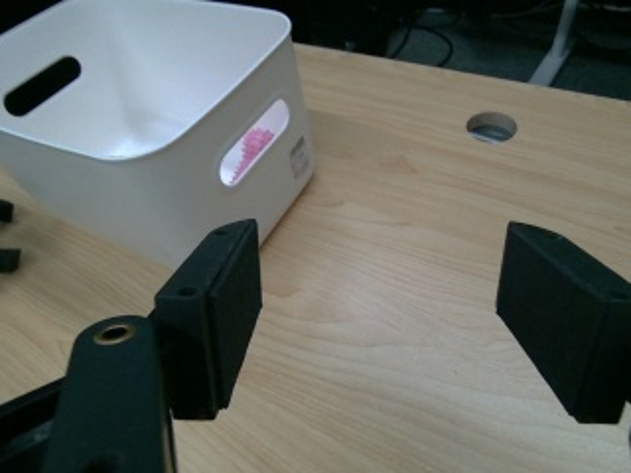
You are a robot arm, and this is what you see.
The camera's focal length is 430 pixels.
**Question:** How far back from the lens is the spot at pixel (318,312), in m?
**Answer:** 0.335

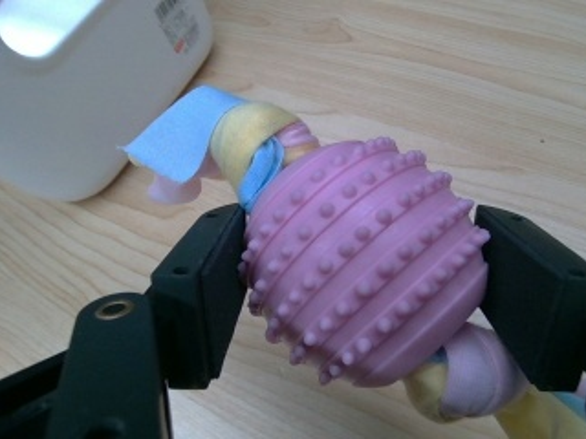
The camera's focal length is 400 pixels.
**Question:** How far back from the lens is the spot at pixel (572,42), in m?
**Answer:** 0.241

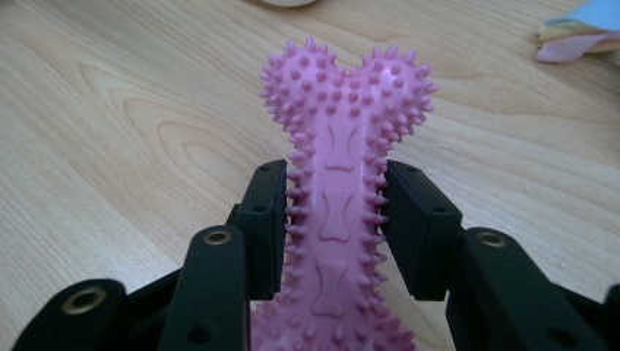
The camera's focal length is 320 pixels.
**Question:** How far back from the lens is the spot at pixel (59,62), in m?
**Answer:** 0.207

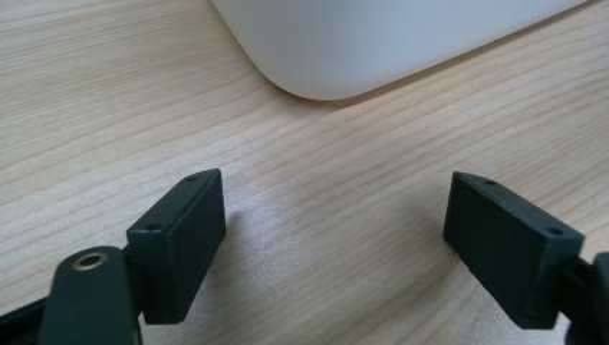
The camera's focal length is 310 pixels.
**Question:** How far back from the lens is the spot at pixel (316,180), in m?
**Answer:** 0.143

